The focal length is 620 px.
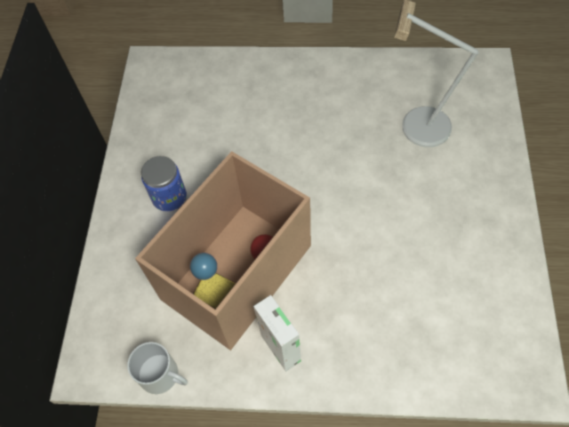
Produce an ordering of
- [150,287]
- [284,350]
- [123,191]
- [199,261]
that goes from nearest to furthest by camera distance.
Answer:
1. [284,350]
2. [199,261]
3. [150,287]
4. [123,191]

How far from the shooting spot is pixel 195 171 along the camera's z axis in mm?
1534

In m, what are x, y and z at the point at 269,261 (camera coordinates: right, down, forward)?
(-0.029, 0.096, 1.222)

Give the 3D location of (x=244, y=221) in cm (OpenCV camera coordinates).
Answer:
(-9.5, 1.8, 145.7)

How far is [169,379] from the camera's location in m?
1.240

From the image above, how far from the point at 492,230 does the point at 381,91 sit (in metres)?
0.474

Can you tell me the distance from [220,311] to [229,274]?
271 millimetres

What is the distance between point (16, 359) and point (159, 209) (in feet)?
1.831

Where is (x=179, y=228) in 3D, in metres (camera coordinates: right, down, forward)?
(-0.214, 0.030, 1.253)

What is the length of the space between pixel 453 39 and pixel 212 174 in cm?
57.4

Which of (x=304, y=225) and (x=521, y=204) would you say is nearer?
(x=304, y=225)

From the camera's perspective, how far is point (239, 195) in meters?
1.424

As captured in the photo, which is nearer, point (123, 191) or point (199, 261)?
point (199, 261)

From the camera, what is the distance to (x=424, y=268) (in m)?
1.382

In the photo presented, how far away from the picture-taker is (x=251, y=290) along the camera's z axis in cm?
121.5

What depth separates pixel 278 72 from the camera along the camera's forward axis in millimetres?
1677

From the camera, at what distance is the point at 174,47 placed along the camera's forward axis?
1.738m

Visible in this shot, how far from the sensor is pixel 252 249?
53.80 inches

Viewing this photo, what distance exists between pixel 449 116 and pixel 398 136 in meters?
0.147

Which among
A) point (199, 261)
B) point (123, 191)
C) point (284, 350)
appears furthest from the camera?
point (123, 191)

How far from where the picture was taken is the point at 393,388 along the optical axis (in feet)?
4.127

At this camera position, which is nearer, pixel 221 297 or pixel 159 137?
pixel 221 297

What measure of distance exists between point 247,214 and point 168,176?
20.8 centimetres
